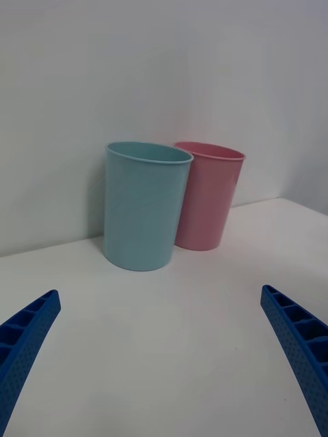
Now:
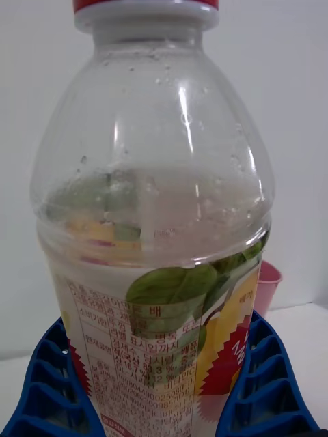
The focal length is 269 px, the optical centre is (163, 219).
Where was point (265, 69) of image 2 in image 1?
out of view
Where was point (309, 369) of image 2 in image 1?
[276, 238]
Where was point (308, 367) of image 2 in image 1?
[276, 237]
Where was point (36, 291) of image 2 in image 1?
[32, 185]
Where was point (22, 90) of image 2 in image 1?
out of view
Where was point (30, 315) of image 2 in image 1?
[31, 209]
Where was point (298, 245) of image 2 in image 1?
[267, 139]
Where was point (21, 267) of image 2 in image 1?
[14, 162]
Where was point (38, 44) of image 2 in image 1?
out of view
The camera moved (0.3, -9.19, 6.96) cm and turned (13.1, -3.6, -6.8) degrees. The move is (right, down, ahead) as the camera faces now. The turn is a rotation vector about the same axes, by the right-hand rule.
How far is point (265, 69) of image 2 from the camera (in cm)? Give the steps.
Match in image 1: out of view, so can't triangulate
Estimated depth ≈ 51.4 cm
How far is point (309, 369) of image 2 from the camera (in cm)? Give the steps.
Match in image 1: (276, 238)
Lens distortion: small
Without the rotation = (276, 238) rotated by (-13.1, 3.6, 6.8) degrees = (296, 319)
Shift in y = 319 - 369 = -50 px
Pixels from centre = 319 - 219 = 100 px
Depth = (focal length × move down - pixels from centre × move ahead) / shift = (269 × (-9.19) - 100 × 6.96) / (-50) = (-2472.11 - 696) / (-50) = -3168.11 / (-50) = 63.4 cm
